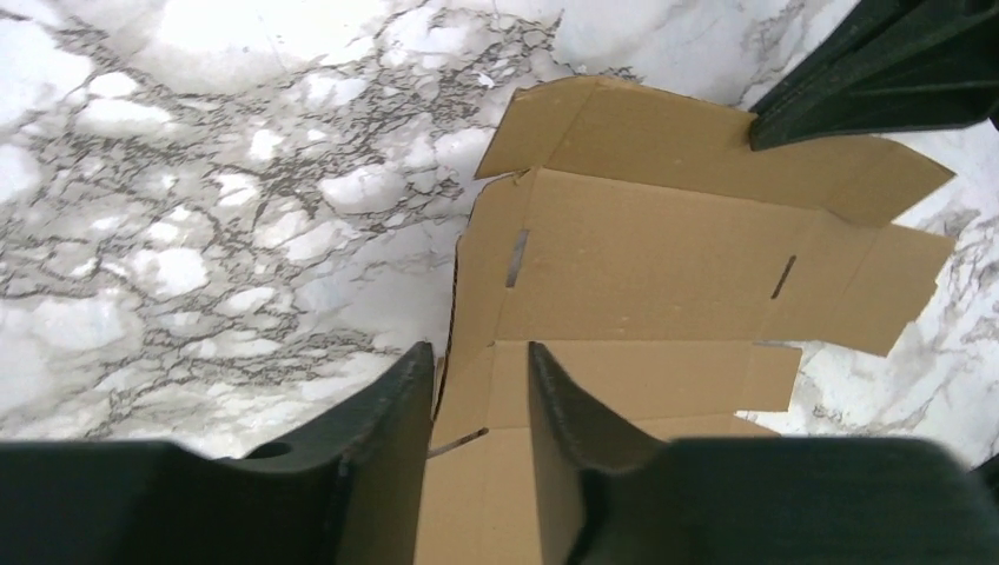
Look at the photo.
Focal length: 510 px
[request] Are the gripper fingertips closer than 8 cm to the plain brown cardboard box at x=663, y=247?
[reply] No
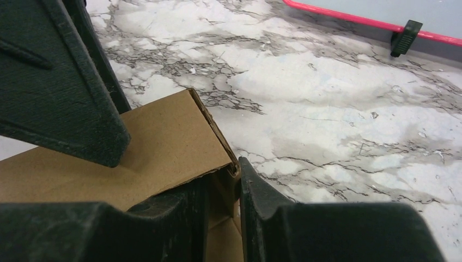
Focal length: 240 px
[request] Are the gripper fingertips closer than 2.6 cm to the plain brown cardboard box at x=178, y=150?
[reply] No
